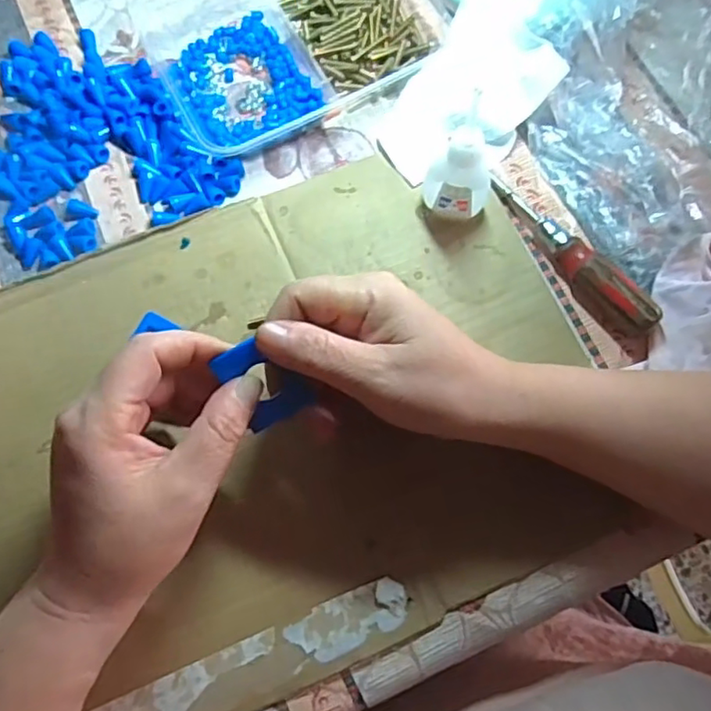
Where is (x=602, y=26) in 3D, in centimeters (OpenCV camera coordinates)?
(13.7, -18.2, 34.6)

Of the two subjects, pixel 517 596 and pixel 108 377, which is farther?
pixel 517 596

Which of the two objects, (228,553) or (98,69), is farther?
(98,69)

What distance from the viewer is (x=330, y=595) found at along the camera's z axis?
0.30m

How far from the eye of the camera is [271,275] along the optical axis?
13.78 inches

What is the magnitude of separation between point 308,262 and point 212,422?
0.13m

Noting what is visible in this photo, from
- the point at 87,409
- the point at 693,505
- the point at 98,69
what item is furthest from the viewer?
the point at 98,69

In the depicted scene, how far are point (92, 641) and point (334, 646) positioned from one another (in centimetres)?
11.0

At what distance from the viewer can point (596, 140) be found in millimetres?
358

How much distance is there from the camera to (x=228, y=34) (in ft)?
1.30

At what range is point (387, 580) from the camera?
30.2cm

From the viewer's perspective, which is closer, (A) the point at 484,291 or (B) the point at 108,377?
(B) the point at 108,377

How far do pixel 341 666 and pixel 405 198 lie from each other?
0.25 m

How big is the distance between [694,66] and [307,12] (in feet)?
0.81

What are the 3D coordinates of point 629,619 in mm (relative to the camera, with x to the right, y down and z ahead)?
(207, 199, 469)

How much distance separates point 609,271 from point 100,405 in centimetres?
25.5

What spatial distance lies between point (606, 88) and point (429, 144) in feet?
0.35

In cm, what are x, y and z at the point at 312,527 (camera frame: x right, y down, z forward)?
(-2.2, 8.6, 31.1)

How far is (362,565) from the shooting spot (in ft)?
1.00

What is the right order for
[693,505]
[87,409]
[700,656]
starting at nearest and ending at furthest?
1. [87,409]
2. [693,505]
3. [700,656]

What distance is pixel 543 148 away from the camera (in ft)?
1.21

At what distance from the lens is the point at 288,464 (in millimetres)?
319

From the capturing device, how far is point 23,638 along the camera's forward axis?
0.24 m
